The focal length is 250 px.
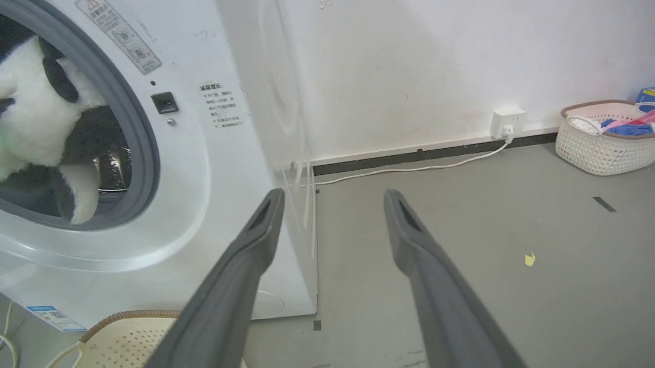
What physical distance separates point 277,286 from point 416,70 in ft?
2.304

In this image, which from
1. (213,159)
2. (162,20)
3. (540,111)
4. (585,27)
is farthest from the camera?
(540,111)

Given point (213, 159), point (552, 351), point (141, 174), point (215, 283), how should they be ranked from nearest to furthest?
point (215, 283), point (213, 159), point (141, 174), point (552, 351)

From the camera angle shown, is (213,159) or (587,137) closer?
(213,159)

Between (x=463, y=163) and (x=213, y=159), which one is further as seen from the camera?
(x=463, y=163)

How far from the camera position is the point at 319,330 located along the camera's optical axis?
512 mm

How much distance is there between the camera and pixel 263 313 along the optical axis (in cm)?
50.0

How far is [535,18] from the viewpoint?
0.674 m

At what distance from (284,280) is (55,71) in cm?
40.2

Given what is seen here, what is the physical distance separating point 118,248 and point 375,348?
489mm

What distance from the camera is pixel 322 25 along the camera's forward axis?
682mm

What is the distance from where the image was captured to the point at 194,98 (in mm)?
250

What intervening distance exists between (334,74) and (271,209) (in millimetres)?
738

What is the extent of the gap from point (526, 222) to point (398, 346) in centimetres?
47.5

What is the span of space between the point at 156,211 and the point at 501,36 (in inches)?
37.28

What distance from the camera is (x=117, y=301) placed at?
18.27 inches

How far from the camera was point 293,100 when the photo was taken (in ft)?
1.923

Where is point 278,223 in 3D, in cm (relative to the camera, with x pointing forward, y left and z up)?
(9.7, 1.8, -1.6)

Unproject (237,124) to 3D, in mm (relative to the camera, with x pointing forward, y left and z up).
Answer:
(267, 94, 60)

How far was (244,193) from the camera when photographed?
1.050ft

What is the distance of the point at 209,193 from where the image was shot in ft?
1.045

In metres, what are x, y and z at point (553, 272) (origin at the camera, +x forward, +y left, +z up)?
(0.528, -0.502, -0.200)

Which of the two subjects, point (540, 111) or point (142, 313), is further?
point (540, 111)
